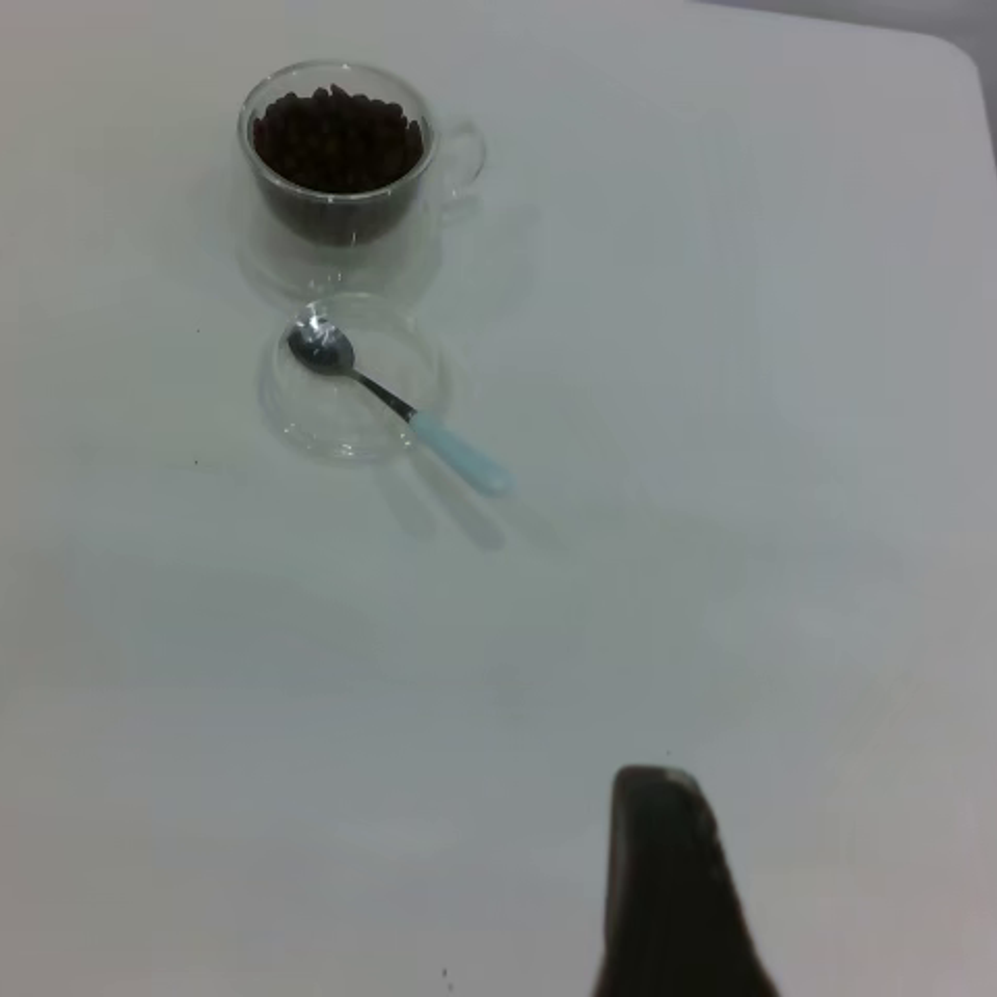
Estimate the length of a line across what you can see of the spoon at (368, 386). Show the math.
True span: about 12.6 cm
Edges: (293, 322), (495, 495)
Span in pixels = sqrt((495 - 293)^2 + (495 - 322)^2) = 266 px
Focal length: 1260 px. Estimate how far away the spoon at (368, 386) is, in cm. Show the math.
Distance from the camera = focal length * true span / span in pixels = 1260 * 12.6 / 266 = 59.7 cm
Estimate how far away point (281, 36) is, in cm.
69.3
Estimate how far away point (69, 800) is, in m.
0.464
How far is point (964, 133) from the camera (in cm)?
68.2
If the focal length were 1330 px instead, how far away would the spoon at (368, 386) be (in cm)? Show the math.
Distance from the camera = focal length * true span / span in pixels = 1330 * 12.6 / 266 = 63.0 cm
